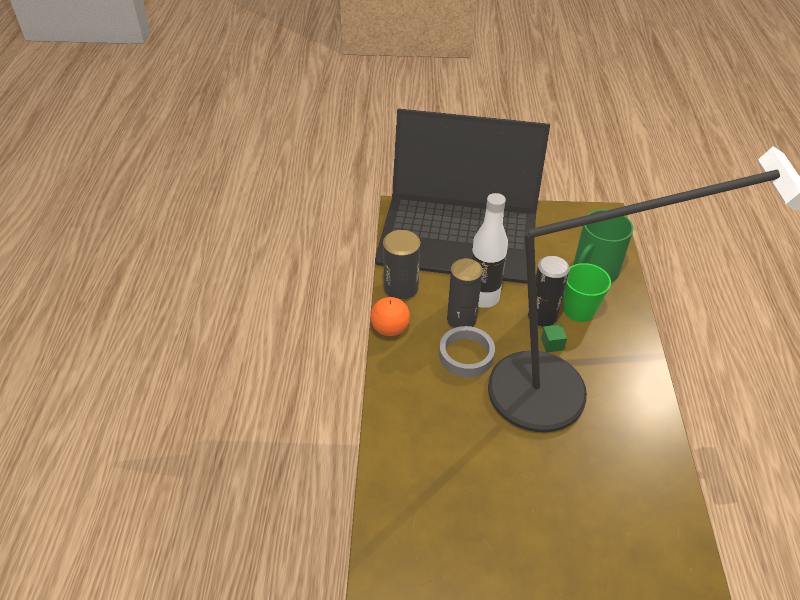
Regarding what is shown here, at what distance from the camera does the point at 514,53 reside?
10.650 feet

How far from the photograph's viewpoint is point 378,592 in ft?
3.274

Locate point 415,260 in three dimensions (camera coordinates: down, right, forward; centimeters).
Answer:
(-7.0, 2.8, 130.9)

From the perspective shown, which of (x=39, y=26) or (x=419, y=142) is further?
(x=39, y=26)

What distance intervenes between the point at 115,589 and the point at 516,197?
1.207 meters

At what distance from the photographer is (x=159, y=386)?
6.510ft

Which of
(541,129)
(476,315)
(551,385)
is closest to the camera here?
(551,385)

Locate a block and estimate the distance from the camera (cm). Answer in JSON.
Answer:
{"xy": [553, 338], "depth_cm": 126.9}

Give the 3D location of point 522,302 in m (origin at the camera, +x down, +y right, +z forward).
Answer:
(0.005, 0.228, 1.371)

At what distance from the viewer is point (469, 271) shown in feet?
4.051

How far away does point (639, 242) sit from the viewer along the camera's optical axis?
239.9 cm

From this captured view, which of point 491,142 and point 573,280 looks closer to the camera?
point 573,280

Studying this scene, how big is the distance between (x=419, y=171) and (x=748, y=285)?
1.288 metres

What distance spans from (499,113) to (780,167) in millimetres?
2080

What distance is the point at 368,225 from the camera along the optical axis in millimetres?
2445

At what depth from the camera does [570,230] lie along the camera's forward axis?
1.512 metres

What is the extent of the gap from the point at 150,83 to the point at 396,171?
193.0cm

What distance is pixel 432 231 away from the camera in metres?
1.487
